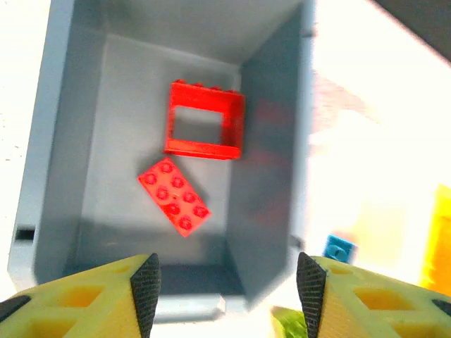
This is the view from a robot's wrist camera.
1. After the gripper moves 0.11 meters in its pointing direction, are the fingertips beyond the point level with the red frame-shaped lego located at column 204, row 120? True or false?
False
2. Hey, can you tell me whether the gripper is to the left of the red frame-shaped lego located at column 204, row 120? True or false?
False
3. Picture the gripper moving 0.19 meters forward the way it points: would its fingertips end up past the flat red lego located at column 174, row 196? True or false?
True
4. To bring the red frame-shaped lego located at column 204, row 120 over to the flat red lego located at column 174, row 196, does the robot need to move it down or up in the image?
Down
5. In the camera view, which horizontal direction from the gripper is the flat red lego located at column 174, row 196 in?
Left
